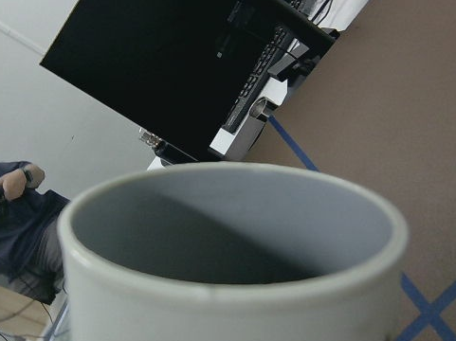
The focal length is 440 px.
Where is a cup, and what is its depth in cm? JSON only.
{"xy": [213, 262], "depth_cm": 14.9}
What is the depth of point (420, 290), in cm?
35.5
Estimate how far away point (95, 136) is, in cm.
269.7
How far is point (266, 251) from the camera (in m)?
0.147
